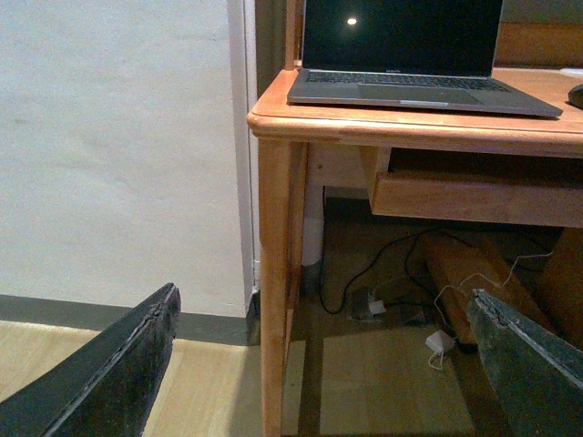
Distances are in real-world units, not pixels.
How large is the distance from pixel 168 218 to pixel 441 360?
0.790m

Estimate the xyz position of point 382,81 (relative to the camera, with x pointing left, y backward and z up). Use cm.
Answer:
(-13.0, -51.8, 20.4)

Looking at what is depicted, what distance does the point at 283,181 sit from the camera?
416 mm

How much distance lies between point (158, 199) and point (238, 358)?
0.466 meters

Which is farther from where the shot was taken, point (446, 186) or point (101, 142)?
point (101, 142)

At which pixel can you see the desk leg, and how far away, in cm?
(276,272), 49.2 cm

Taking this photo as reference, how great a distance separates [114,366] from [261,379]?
613mm

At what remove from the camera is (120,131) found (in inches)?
28.26

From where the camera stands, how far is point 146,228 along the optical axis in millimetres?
835

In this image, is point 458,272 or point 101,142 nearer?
point 101,142

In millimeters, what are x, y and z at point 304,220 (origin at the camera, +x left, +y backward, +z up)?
(-38, -1012, 8)

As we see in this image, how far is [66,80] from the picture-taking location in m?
0.673

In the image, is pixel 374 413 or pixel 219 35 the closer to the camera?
pixel 219 35

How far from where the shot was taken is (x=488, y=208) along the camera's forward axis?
0.408m

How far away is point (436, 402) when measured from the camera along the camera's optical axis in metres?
0.865

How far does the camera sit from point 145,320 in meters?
0.082

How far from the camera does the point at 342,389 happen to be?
886 mm
